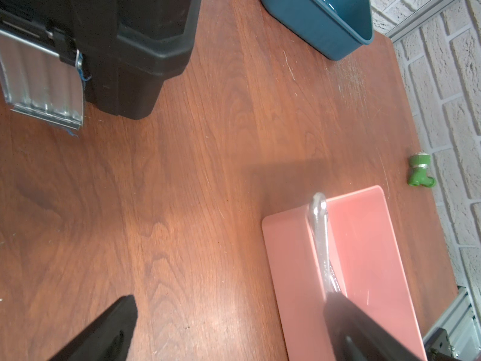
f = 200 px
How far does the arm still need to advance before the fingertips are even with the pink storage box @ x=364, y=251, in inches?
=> 6.2 in
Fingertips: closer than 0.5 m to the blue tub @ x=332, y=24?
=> yes
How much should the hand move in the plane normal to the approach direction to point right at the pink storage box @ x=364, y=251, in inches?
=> 7.4 in right and 5.0 in down
